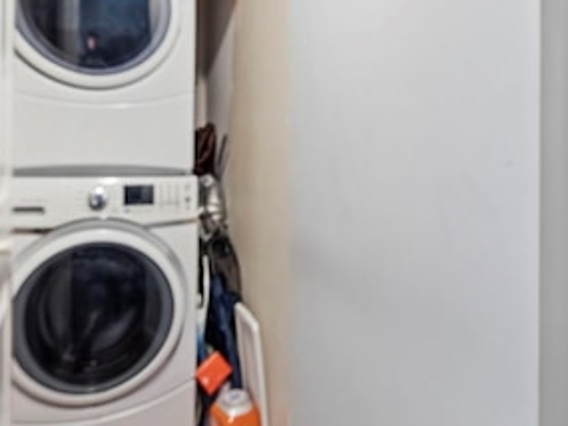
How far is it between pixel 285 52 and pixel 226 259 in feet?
3.41

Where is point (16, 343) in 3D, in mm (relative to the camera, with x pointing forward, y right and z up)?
(1788, -778, -373)

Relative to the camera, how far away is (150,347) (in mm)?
1939

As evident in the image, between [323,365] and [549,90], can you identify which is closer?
[549,90]

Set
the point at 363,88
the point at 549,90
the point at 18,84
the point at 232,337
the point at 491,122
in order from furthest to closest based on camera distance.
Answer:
1. the point at 232,337
2. the point at 18,84
3. the point at 363,88
4. the point at 491,122
5. the point at 549,90

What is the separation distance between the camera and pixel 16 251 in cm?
177

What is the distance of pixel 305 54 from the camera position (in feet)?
4.61

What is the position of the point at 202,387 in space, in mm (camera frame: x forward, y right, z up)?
(2072, -267, -627)

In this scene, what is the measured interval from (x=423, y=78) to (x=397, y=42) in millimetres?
126

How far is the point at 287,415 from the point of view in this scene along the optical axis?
5.46 ft

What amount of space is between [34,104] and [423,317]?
1.47 meters

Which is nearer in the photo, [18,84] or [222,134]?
[18,84]

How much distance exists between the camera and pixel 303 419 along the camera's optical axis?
5.03 ft

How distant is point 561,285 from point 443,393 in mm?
342

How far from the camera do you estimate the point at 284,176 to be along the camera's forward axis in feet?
5.36

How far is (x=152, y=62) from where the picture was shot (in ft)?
6.10

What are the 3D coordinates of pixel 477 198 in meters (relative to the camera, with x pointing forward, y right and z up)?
(0.74, 0.31, 0.02)

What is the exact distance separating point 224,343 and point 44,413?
594 millimetres

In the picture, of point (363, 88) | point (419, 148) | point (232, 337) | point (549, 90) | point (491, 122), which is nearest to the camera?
point (549, 90)

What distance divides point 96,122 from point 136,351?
31.5 inches

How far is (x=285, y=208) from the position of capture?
1622 millimetres

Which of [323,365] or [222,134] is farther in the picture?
[222,134]

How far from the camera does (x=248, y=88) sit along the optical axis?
6.51ft
